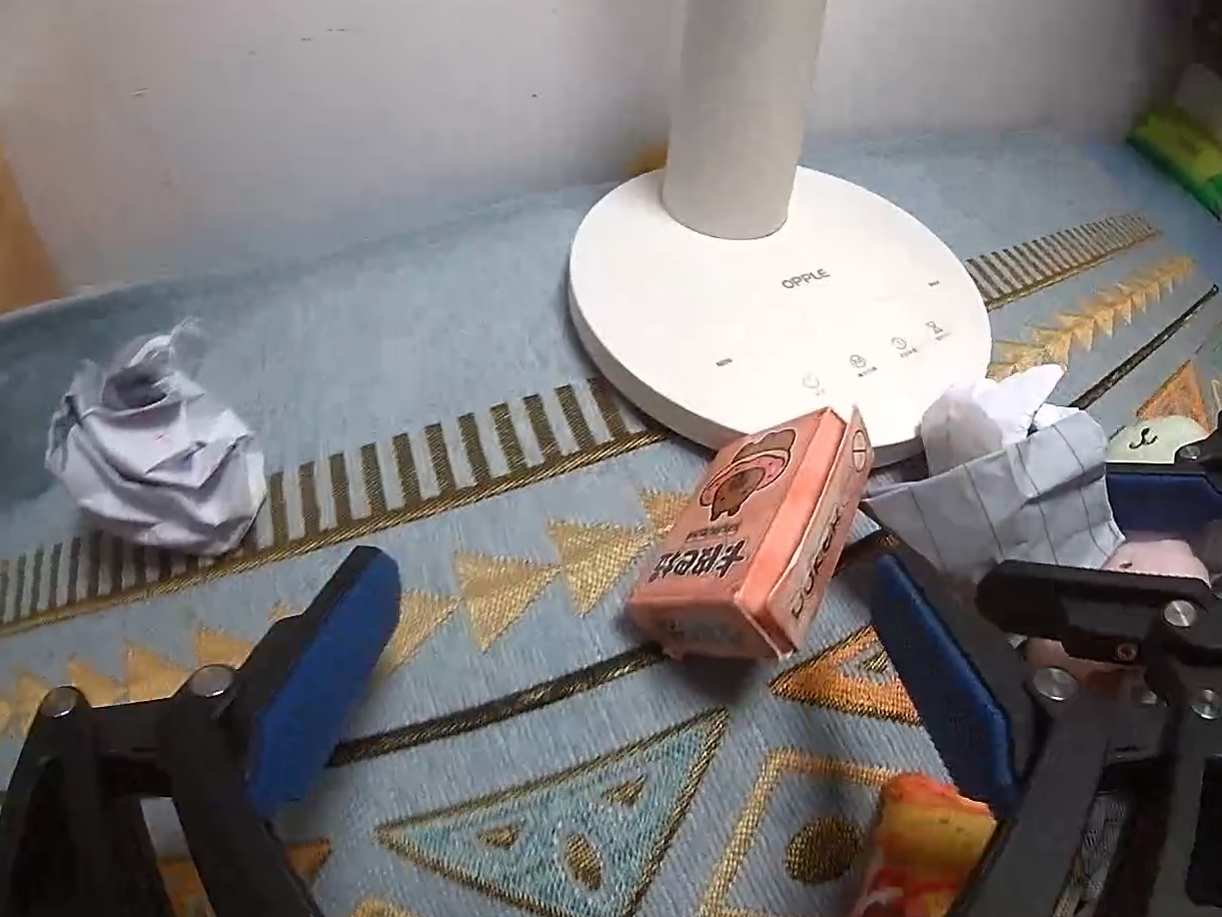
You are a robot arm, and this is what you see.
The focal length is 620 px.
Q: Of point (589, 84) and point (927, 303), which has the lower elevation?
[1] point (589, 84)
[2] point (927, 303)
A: [2]
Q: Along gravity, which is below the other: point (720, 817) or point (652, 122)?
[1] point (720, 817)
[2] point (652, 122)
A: [1]
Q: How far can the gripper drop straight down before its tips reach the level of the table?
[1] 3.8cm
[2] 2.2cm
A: [2]
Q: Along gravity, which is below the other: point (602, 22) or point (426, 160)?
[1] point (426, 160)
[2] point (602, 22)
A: [1]
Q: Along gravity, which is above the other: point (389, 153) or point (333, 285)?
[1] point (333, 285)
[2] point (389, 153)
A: [2]
